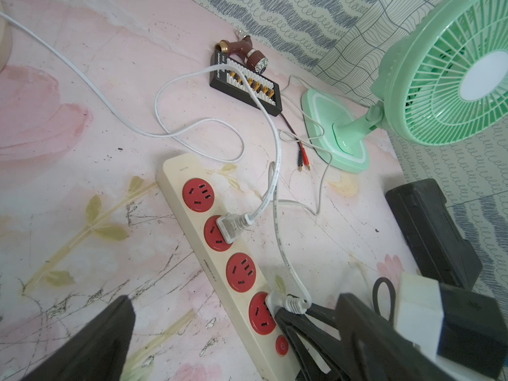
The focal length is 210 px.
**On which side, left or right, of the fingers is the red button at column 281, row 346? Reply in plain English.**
In the photo, the red button at column 281, row 346 is found to the right of the gripper.

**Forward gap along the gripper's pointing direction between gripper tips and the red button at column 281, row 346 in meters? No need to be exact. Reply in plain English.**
The red button at column 281, row 346 lies ahead of the gripper tips, along the gripper axis, by 0.06 m.

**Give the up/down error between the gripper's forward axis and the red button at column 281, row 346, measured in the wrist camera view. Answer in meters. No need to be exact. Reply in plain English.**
In the eye-in-hand camera, the up/down gap between the gripper's aim and the red button at column 281, row 346 is 0.15 m down.

